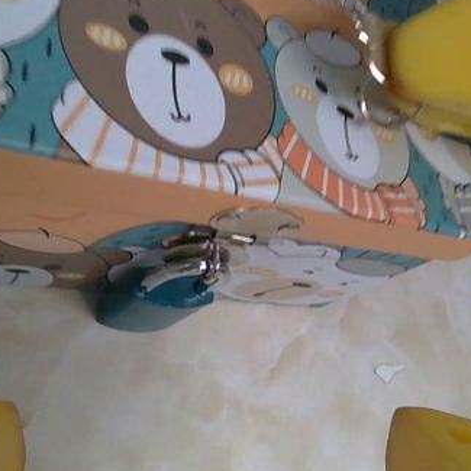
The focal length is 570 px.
Query: To put the tiny padlock at pixel (x=154, y=294) where the bear-printed tin box at pixel (x=57, y=76) is, should it go right or left in the photo?
Result: left
Query: Looking at the frame, which way is the bear-printed tin box at pixel (x=57, y=76) from the tiny padlock at pixel (x=154, y=294), up or down?
Result: up
Query: Quick check: if the gripper pushes 7 cm straight ahead, do the fingertips stop short of the bear-printed tin box at pixel (x=57, y=76)?
Result: no
Query: Toward the tiny padlock at pixel (x=154, y=294): does the bear-printed tin box at pixel (x=57, y=76) go closer to the camera or farther from the camera?
Result: farther
